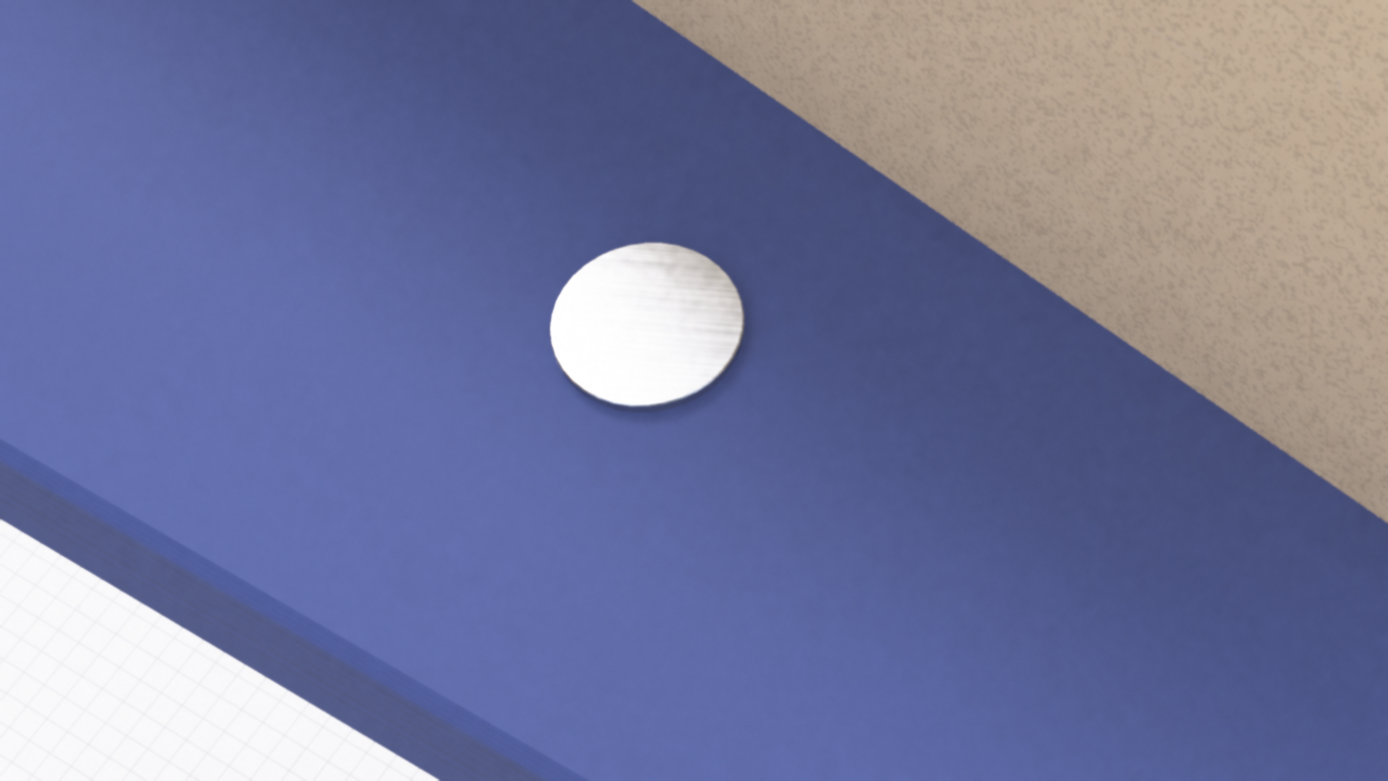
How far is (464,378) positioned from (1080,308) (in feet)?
0.268

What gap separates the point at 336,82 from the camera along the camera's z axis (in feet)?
1.280

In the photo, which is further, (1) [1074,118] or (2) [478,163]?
(2) [478,163]

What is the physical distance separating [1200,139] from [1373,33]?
3.9 centimetres

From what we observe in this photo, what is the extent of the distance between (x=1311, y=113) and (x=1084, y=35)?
32 millimetres

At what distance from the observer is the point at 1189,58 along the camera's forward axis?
0.299 meters

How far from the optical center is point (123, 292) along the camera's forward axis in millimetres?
374

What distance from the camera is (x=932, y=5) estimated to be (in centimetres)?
33.2

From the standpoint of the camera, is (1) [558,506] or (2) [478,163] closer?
(1) [558,506]

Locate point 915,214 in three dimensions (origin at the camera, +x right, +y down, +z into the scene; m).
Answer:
(0.030, -0.024, 0.369)

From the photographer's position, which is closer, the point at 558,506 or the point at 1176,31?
the point at 1176,31

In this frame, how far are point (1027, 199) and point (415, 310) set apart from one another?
84mm

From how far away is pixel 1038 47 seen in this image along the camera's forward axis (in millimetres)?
321

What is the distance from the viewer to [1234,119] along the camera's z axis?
11.85 inches

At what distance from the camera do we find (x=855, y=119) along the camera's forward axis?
0.368 meters

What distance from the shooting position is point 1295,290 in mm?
316

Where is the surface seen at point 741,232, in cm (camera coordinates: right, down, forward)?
(0.6, -2.1, 37.0)

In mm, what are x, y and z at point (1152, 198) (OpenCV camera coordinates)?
(55, -23, 326)

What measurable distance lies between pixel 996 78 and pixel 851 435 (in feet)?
0.166

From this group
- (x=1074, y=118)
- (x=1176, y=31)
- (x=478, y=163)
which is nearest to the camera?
(x=1176, y=31)

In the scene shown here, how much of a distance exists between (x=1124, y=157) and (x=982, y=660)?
0.208 feet

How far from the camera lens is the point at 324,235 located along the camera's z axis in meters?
0.376

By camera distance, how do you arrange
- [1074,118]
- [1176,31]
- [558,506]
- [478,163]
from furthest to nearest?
[478,163] > [558,506] > [1074,118] > [1176,31]
